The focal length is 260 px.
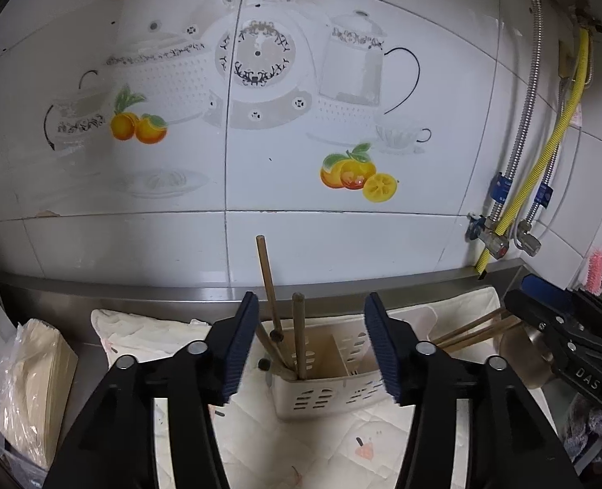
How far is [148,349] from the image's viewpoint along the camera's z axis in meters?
0.30

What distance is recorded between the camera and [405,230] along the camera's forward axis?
0.34m

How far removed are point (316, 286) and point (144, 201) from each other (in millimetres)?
244

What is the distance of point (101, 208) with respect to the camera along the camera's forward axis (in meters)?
0.23

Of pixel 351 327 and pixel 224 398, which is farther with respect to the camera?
pixel 351 327

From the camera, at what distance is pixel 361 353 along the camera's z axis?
30.4 centimetres

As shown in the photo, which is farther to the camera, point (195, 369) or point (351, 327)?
point (351, 327)

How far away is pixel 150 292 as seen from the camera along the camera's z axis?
29.4 cm

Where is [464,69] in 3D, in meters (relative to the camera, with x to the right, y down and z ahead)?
(0.200, -0.215, 0.212)

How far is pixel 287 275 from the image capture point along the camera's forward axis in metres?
0.34

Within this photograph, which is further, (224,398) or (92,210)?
(92,210)

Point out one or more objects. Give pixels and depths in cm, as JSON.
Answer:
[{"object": "quilted cloth", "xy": [267, 443], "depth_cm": 24.8}, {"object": "white slotted utensil holder", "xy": [326, 397], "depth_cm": 23.6}]

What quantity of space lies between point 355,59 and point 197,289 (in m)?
0.33

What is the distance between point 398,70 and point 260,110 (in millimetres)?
152

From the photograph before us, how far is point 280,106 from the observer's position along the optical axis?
0.22m

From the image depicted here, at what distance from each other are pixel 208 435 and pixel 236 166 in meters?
0.23

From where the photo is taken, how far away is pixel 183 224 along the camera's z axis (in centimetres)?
26.7

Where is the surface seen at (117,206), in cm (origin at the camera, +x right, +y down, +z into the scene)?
(-21.0, -4.0, 23.4)
